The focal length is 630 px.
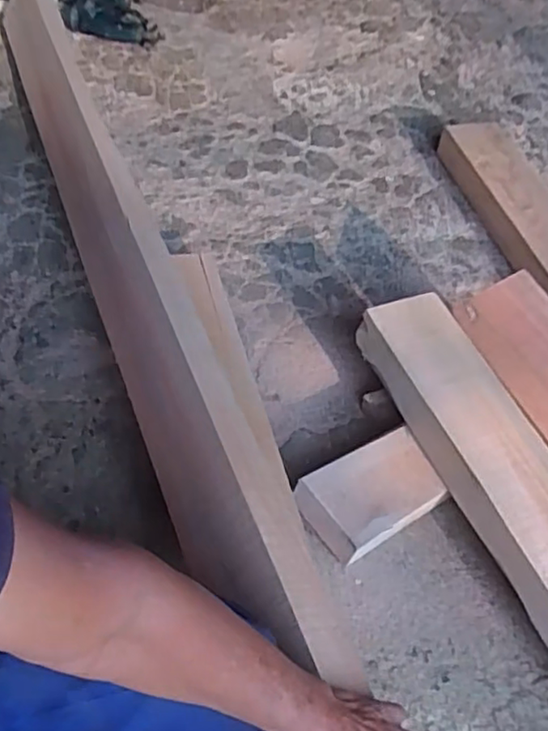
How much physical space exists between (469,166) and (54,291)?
0.863 meters

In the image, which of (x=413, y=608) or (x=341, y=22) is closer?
(x=413, y=608)

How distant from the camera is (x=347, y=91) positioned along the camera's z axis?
1619mm

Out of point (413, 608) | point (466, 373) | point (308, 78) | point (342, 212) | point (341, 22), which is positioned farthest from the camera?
point (341, 22)

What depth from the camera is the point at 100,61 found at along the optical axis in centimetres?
152.8

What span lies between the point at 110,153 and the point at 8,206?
0.706ft

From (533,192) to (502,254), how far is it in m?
0.130

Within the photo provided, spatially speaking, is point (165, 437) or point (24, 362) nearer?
point (165, 437)

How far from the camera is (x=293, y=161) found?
4.577 ft

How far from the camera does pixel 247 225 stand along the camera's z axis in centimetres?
125.6

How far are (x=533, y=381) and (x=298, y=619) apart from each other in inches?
20.34

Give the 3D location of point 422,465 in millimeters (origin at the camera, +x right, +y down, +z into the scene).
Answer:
(197, 142, 875)

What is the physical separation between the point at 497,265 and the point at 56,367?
83.9cm

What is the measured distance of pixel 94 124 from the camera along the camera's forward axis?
1.220 m

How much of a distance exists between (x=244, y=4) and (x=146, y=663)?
5.734ft

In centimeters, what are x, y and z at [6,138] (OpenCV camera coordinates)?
(-56.0, -45.9, 132.0)

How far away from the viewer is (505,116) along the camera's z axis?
1605 millimetres

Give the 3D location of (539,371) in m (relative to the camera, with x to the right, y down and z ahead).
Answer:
(0.354, 0.018, 0.916)

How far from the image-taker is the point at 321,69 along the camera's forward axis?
1.648 m

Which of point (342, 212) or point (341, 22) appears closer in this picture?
point (342, 212)

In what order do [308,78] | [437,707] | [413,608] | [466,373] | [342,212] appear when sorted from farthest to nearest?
1. [308,78]
2. [342,212]
3. [466,373]
4. [413,608]
5. [437,707]

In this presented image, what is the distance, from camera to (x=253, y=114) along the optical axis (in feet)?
4.886

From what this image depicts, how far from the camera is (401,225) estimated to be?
4.286 ft
